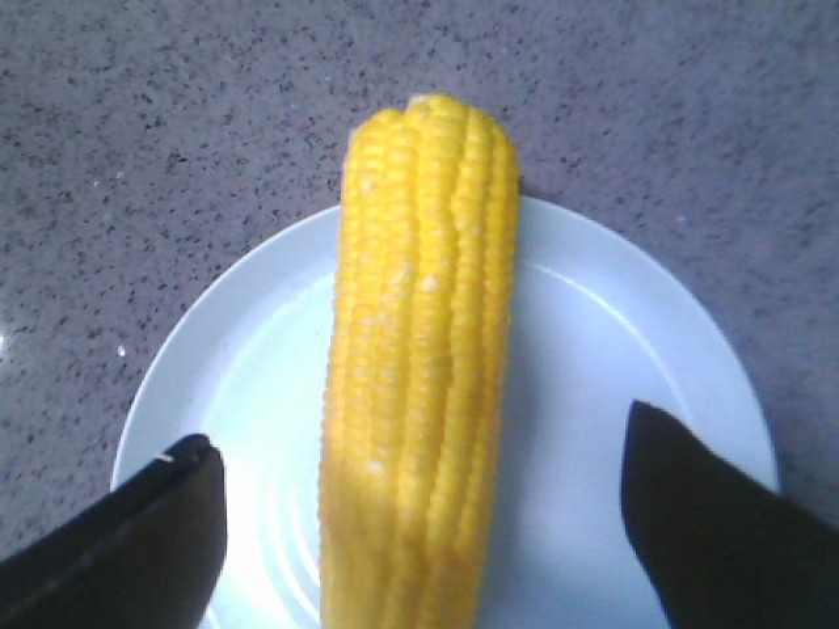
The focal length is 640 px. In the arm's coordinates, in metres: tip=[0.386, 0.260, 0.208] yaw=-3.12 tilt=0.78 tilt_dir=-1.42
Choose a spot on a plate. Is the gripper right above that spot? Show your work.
Plate: pixel (610, 333)
Going straight down, the gripper lands at: (455, 502)
Error right in the image ≈ 0.047 m
Error up in the image ≈ 0.053 m
Image right, in the arm's axes = (cos(yaw), sin(yaw)) = (cos(-3.12), sin(-3.12)) = (-1.000, -0.022)
Image up, in the arm's axes = (-sin(yaw), cos(yaw)) = (0.022, -1.000)
Move = error right × image right + error up × image up = 0.047 × (-1.000, -0.022) + 0.053 × (0.022, -1.000) = (-0.046, -0.054) m
Target = tip + move = (0.386, 0.260) + (-0.046, -0.054) = (0.340, 0.206) m
Distance to move = √((-0.046)² + (-0.054)²) = 0.071 m
Lined up (within 0.02 m)? 0.071 ≥ 0.02, so no
